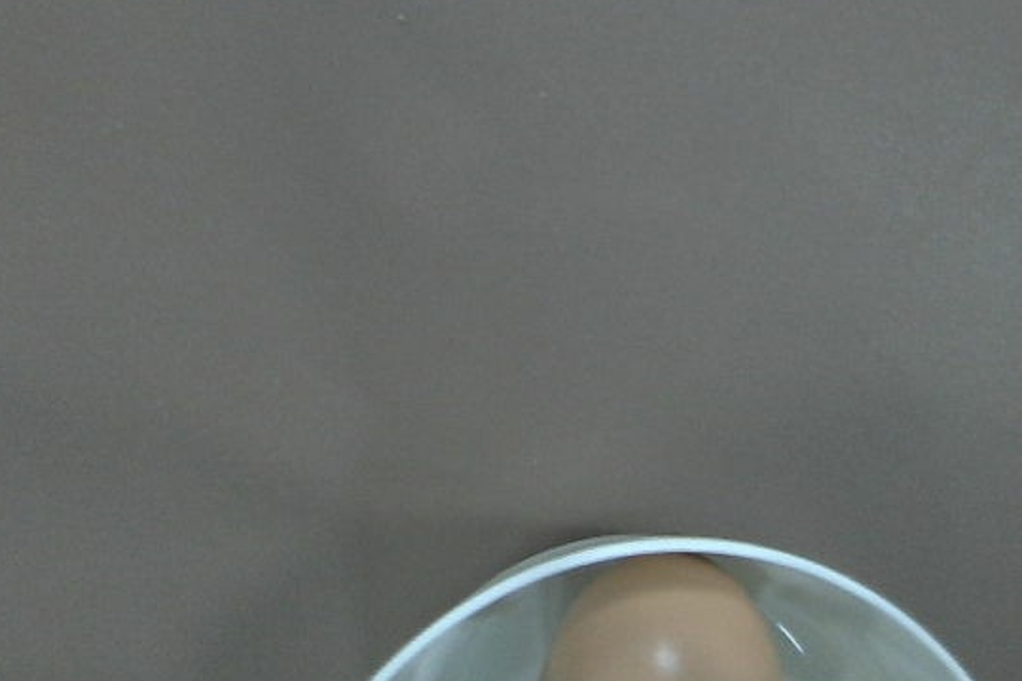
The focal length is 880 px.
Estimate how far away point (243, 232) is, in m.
0.172
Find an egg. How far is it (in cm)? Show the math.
Pixel: (662, 645)
Edges: (560, 628), (768, 628)
Apparent size = 768 − 560 = 208 px
Physical size ≈ 3.4 cm
Distance = focal length × physical size ÷ apparent size = 880 × 3.4 ÷ 208 = 14.4 cm
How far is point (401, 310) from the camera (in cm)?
17.4
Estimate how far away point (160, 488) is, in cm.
16.8
